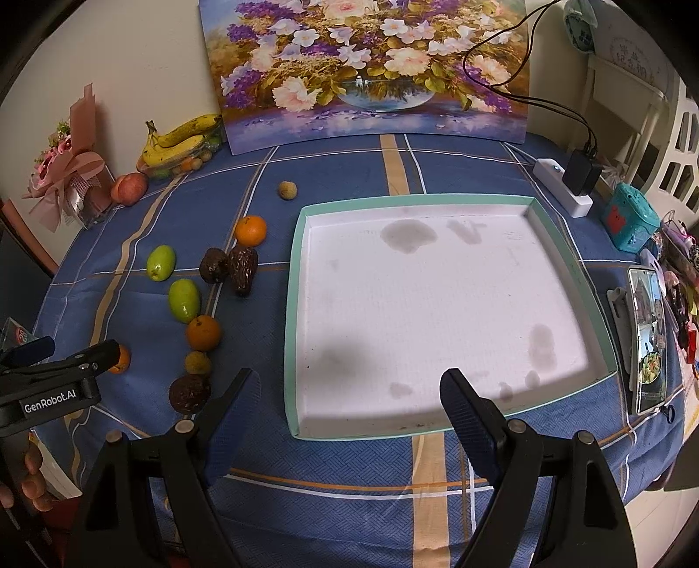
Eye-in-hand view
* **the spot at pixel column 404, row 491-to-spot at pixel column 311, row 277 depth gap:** 4.2 inches
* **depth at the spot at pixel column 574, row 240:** 9.9 inches
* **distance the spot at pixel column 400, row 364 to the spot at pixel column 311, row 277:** 4.7 inches
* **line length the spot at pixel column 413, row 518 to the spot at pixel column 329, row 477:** 2.8 inches
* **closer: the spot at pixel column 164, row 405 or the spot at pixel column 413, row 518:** the spot at pixel column 413, row 518
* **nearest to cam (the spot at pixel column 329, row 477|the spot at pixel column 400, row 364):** the spot at pixel column 329, row 477
